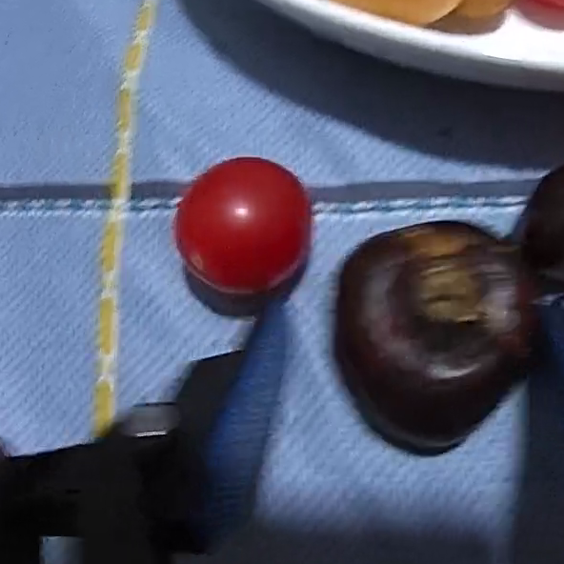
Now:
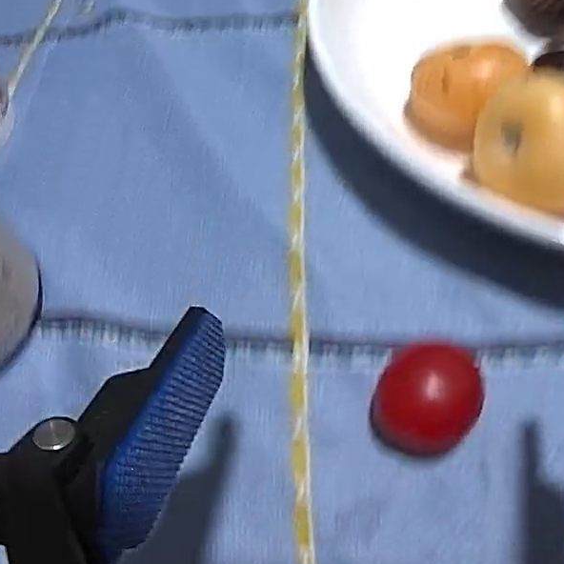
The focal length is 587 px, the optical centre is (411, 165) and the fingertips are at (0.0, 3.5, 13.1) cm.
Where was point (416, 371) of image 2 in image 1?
[222, 191]
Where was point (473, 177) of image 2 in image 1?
out of view
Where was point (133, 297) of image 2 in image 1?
out of view
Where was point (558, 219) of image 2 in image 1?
[421, 29]
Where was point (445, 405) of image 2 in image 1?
[255, 230]
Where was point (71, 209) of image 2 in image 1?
out of view
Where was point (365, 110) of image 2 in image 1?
out of view
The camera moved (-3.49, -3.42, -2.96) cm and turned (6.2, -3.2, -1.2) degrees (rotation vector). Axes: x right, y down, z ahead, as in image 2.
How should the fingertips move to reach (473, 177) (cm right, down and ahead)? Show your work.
Match in image 1: out of view, so can't triangulate
Estimated depth ≈ 19.3 cm
Right of the camera = (x - centre x) × depth / focal length = (473 - 411) × 19.3 / 587 = 2.0 cm
Down from the camera = (y - centre y) × depth / focal length = (177 - 165) × 19.3 / 587 = 0.4 cm
Offset = (right, down, depth) - fingertips = (2.0, 0.4, 19.3) - (0.0, 3.5, 13.1) = (2.0, -3.1, 6.2) cm
Between the fingers? no
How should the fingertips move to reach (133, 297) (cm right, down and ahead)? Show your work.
Match in image 1: out of view, so can't triangulate
Estimated depth ≈ 18.1 cm
Right of the camera ≈ -9.5 cm
Down from the camera ≈ 4.5 cm
Offset = (right, down, depth) - fingertips = (-9.5, 4.5, 18.1) - (0.0, 3.5, 13.1) = (-9.5, 1.0, 5.0) cm
Between the fingers? no
